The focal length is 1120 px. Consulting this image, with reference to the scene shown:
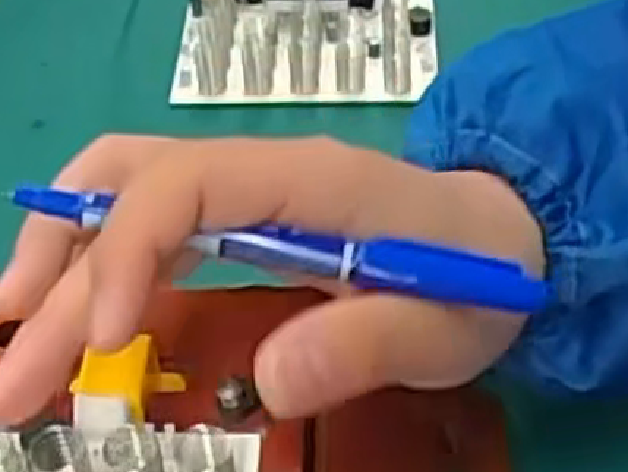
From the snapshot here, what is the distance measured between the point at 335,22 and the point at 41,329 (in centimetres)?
32.6

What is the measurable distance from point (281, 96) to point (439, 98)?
0.569 feet

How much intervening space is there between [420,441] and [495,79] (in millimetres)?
114

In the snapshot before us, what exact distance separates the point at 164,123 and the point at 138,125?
0.01 metres

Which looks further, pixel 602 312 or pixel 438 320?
pixel 602 312

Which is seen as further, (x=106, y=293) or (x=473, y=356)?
(x=473, y=356)

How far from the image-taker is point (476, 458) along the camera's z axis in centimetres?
35.3

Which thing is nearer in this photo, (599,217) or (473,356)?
(473,356)

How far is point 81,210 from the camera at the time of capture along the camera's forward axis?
0.28 m

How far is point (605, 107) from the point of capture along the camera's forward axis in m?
0.33

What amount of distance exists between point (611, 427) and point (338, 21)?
265 millimetres

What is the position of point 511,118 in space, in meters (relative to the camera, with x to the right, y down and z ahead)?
(0.061, -0.036, 0.341)

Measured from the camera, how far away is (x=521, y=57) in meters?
0.35

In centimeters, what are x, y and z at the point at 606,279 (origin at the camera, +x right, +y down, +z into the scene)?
(8.4, 1.2, 32.1)

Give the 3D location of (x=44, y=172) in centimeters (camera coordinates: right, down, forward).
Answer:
(-12.5, -3.0, 52.8)

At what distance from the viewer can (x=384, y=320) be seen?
269 millimetres

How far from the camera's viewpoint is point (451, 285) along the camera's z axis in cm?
27.7

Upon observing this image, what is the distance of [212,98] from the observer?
532mm

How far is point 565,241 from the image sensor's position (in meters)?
0.33

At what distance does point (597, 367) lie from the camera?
34.0 centimetres

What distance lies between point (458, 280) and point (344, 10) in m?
0.31

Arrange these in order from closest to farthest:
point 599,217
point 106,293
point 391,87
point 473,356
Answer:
point 106,293 → point 473,356 → point 599,217 → point 391,87

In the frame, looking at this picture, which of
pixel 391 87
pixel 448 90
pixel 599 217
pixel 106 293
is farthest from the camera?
pixel 391 87
